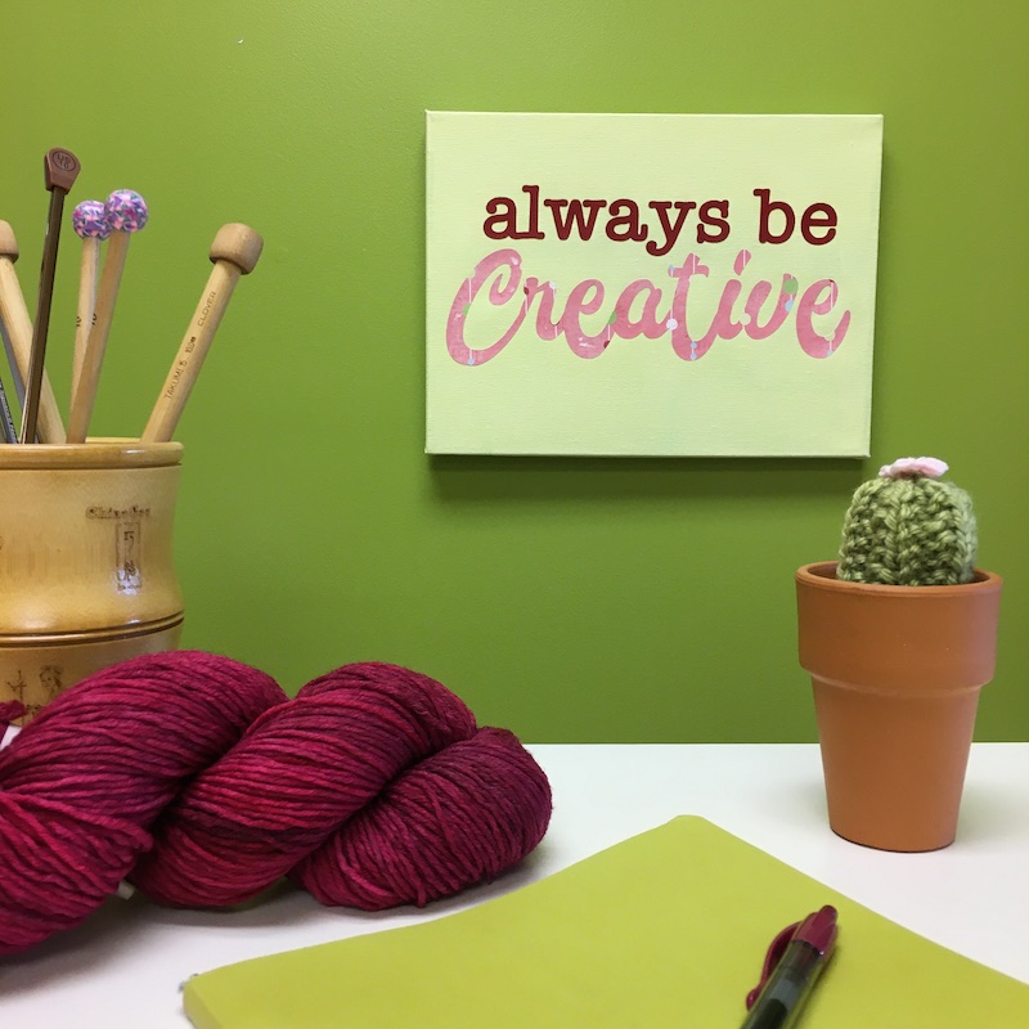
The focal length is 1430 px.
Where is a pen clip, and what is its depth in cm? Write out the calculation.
Position in the image: (803, 931)
Opposite edges: (747, 993), (835, 910)
Size in pixels = √((835 − 747)² + (993 − 910)²) = 121 px
True size ≈ 3.8 cm
Depth = focal length × true size / size in pixels = 1430 × 3.8 / 121 = 44.9 cm
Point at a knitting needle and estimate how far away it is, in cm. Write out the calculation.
Position in the image: (36, 353)
Opposite edges: (26, 440), (62, 149)
Size in pixels = √((62 − 26)² + (440 − 149)²) = 293 px
True size ≈ 10.9 cm
Depth = focal length × true size / size in pixels = 1430 × 10.9 / 293 = 53.2 cm
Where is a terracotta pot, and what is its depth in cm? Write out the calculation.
Position in the image: (897, 700)
Opposite edges: (894, 587), (897, 849)
Size in pixels = √((897 − 894)² + (849 − 587)²) = 262 px
True size ≈ 9.6 cm
Depth = focal length × true size / size in pixels = 1430 × 9.6 / 262 = 52.4 cm
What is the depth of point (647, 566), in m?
0.758
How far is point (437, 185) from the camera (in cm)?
71.9
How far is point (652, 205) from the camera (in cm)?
72.3
